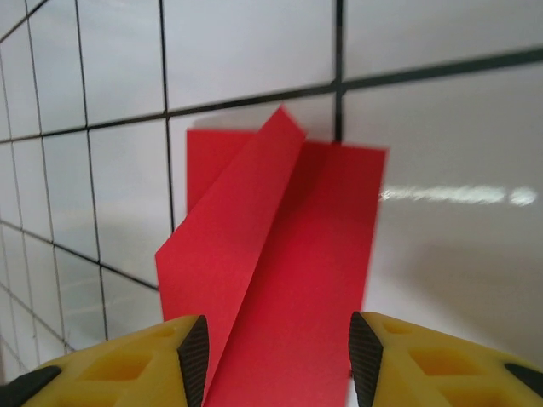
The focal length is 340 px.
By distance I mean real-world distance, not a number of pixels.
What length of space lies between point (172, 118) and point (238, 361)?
0.124 metres

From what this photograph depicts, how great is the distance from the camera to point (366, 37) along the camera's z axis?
0.339 feet

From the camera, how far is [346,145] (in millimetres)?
112

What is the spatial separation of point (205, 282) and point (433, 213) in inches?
3.68

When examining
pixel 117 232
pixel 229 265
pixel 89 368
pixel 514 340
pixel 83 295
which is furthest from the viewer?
pixel 83 295

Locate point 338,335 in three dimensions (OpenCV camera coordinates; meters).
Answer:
(0.025, 0.048, 0.122)

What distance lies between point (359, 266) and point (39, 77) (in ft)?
1.038

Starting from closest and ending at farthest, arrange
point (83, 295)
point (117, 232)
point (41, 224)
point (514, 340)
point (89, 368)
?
1. point (89, 368)
2. point (514, 340)
3. point (117, 232)
4. point (83, 295)
5. point (41, 224)

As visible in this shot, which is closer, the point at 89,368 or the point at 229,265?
the point at 89,368

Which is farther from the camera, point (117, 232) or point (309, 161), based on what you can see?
point (117, 232)

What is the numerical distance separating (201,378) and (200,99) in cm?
11.8

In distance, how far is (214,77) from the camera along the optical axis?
0.148 meters

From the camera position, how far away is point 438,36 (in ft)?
0.298

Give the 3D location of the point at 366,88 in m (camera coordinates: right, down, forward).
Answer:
(0.030, -0.036, 0.105)

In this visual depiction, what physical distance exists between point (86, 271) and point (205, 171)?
0.178 meters

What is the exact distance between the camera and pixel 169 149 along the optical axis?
177 millimetres

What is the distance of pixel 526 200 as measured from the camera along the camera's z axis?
8.2 cm

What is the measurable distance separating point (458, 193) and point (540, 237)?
2.1 centimetres

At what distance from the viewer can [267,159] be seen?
0.381 feet

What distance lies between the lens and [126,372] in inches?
2.84

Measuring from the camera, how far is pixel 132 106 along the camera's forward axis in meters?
0.196

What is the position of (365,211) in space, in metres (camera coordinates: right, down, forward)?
(0.031, 0.003, 0.110)

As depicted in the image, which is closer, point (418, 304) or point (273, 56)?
point (418, 304)
